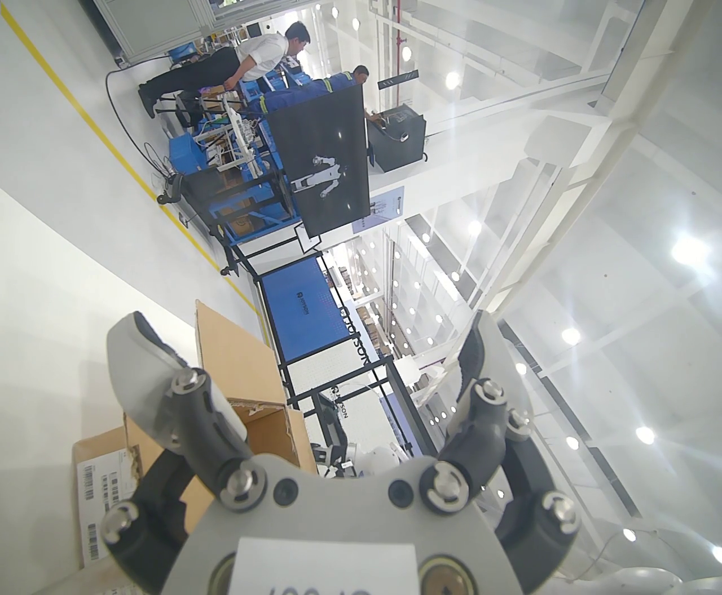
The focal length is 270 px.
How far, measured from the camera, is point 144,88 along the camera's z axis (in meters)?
2.368

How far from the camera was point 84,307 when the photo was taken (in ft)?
1.164

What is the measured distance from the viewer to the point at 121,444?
0.900ft

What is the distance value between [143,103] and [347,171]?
6.742 ft

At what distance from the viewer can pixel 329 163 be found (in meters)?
2.572

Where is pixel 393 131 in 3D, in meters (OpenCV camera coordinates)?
(0.623, -2.174, 3.371)

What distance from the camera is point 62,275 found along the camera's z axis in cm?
33.7

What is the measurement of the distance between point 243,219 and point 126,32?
1.926 m

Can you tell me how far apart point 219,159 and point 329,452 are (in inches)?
125.50

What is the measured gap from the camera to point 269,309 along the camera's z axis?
12.773ft

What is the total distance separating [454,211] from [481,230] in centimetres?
88.1

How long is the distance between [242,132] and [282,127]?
68.8cm

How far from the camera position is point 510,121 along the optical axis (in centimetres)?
389.7

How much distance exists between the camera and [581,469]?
709.0 cm

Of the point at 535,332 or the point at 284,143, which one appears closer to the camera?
the point at 284,143

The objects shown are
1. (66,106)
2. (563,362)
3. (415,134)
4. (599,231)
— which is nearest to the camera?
(66,106)

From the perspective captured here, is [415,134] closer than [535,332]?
Yes

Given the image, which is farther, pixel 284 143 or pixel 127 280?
pixel 284 143

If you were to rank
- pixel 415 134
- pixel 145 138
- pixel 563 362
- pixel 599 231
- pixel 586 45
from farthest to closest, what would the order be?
pixel 563 362 > pixel 599 231 > pixel 586 45 > pixel 415 134 > pixel 145 138

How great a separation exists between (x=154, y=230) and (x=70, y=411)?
200.9cm

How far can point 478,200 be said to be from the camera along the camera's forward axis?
6.566 m

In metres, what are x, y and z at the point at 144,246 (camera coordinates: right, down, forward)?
(-1.289, -0.360, 1.691)

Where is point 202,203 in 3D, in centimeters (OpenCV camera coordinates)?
(-135.8, -94.5, 252.5)
